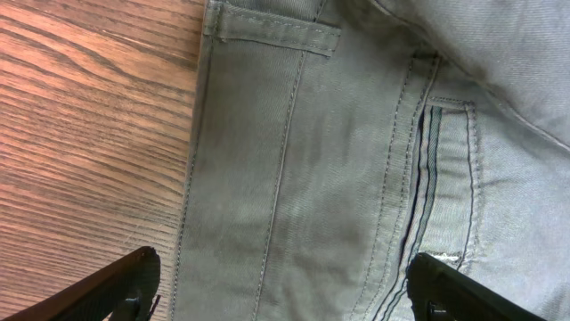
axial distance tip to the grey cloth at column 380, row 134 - 6.2 centimeters
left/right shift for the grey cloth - 4.7 centimeters right
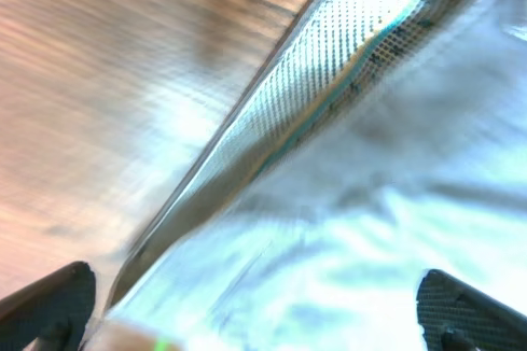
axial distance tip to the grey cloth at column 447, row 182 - 4.2 centimeters
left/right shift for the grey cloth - 7.1 centimeters right
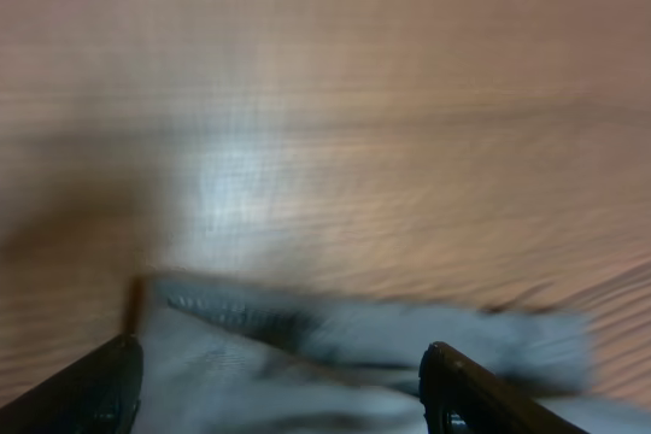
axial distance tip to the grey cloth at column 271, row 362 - 5.1 centimeters
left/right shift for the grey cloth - 0.5 centimeters left
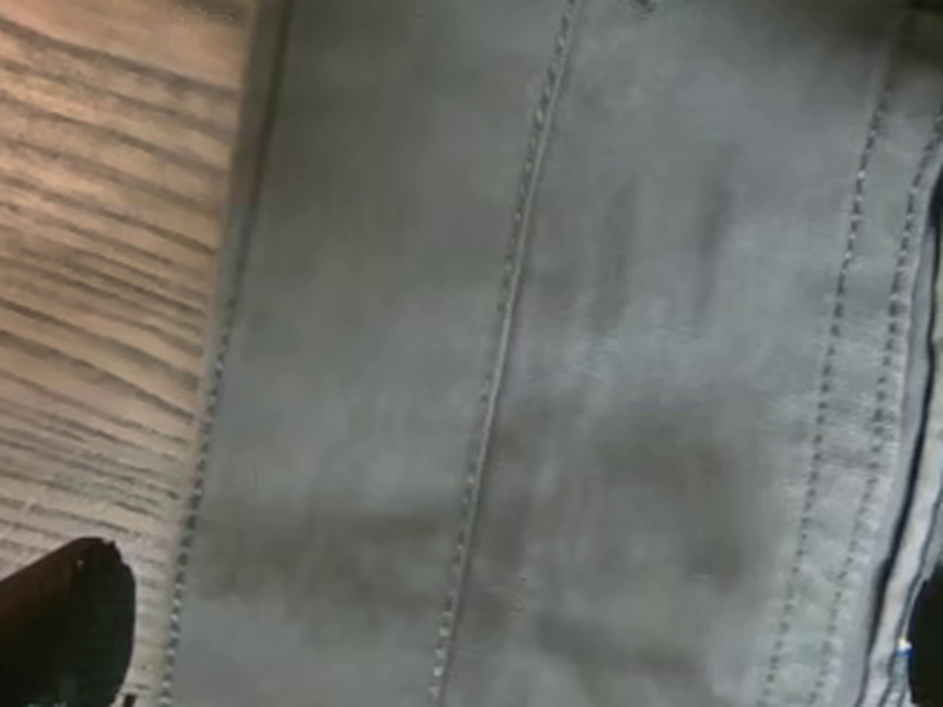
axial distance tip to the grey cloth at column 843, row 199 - 6.2 centimeters
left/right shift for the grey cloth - 4.9 centimeters right
